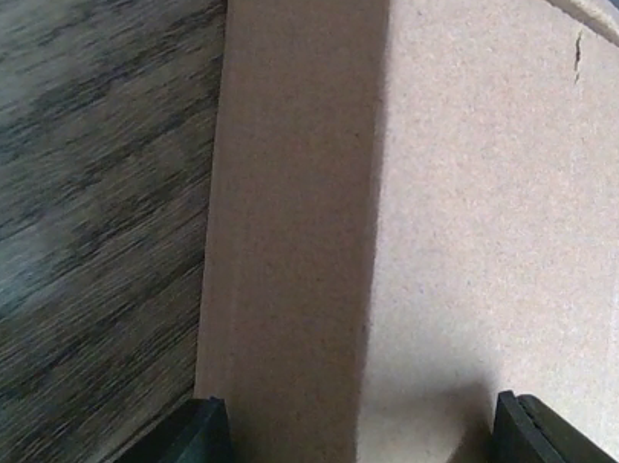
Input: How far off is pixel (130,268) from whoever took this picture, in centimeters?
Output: 10.4 cm
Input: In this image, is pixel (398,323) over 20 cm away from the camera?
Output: no
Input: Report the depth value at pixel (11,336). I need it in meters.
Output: 0.093 m
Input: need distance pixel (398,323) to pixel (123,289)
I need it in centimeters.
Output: 5.1 cm
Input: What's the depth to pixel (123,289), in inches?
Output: 4.1 in
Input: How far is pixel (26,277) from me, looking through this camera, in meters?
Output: 0.093 m
